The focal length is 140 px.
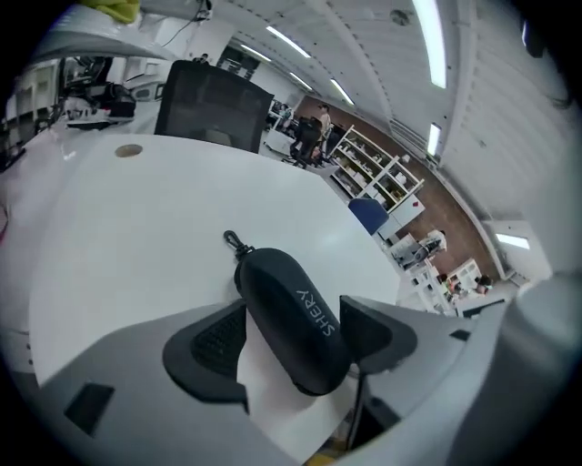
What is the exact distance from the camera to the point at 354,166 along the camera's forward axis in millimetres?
4348

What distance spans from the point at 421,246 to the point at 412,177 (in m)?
1.98

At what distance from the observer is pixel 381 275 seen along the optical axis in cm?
39.1

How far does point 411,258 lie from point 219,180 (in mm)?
4642

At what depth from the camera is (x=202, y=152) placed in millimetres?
266

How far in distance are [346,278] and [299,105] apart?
7.70 metres

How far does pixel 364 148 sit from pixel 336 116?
6.994 feet

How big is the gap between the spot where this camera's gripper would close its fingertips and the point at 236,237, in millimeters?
133

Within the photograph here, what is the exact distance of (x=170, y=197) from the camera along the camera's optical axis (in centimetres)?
16.4

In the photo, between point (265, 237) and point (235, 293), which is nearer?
point (235, 293)

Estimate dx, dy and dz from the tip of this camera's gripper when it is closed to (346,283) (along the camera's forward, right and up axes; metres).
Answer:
(0.169, 0.108, -0.061)

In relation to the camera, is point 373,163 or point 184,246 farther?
point 373,163

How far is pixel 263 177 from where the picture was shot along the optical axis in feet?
1.14

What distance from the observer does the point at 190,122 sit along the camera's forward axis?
38.8cm

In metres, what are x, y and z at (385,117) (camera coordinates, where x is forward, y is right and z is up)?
(3.115, 2.894, 3.615)

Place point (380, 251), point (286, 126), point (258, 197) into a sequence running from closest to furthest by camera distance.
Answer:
point (258, 197)
point (380, 251)
point (286, 126)

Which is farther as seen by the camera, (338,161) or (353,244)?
(338,161)

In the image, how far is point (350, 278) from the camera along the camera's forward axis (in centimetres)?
29.9

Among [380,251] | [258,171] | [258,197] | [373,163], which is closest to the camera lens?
[258,197]

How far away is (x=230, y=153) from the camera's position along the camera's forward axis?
0.33m

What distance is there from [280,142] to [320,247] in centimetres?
354.2

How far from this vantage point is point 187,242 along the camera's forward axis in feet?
0.49

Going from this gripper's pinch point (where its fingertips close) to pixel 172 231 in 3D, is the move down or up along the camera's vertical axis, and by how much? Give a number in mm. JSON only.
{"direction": "up", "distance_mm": 53}

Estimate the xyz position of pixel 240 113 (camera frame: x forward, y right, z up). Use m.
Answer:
(0.498, -0.249, 0.552)

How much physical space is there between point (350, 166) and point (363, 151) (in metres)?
0.67

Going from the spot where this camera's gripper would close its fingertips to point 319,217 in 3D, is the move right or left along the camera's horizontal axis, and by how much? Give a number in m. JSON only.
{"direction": "right", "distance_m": 0.067}

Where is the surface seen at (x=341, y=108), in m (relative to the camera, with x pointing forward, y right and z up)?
(4.396, 1.975, 5.110)
